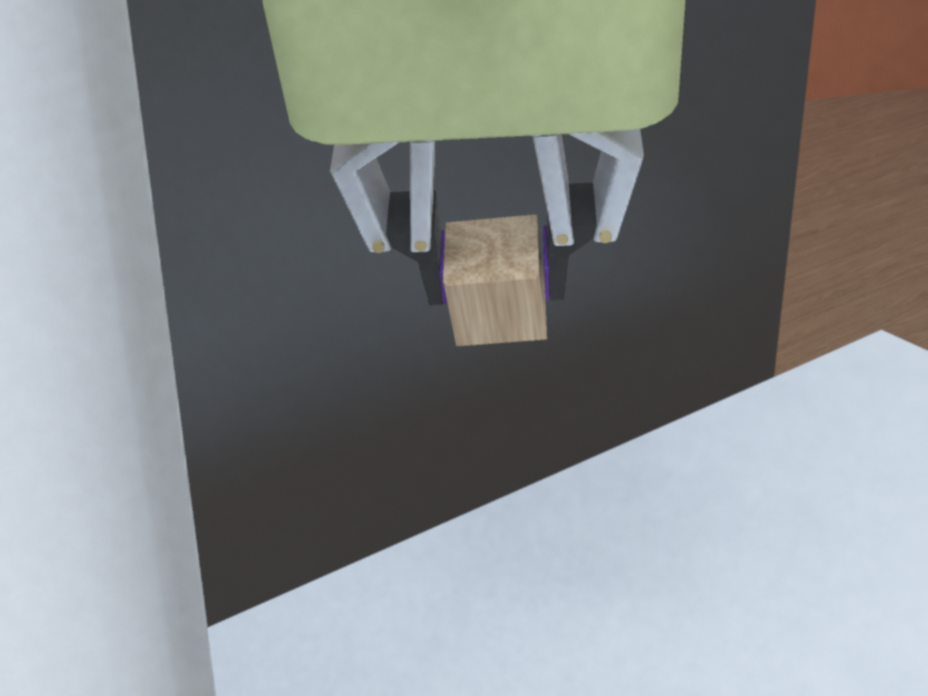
Q1. Which is farther from the spot the photo was taken from, the spot at pixel (702, 479) or the cube near (495, 280)?
A1. spot at pixel (702, 479)

Q2. In this picture, how far from the camera is the spot at pixel (114, 341)? (in cm) Number only.
A2. 13.7

Q3. Distance, the spot at pixel (348, 142) to the cube near (495, 280)? (in cm) Number only.
A3. 8.1

Q4. whats closer to the camera the spot at pixel (247, 95) or the spot at pixel (348, 142)
A4. spot at pixel (348, 142)

Q5. Could you check if the spot at pixel (169, 349) is closer to the camera than 10cm? Yes or no?
A5. no

Q6. What's the depth to the spot at pixel (563, 568)? (in cm) Number only.
A6. 67.0

Q7. What's the as-the-crow-flies distance from the spot at pixel (169, 349) to the spot at pixel (525, 582)? (in cm) Number only.
A7. 52.7

Q8. what depth is the spot at pixel (525, 582) at
(in cm) Number only.
A8. 66.0

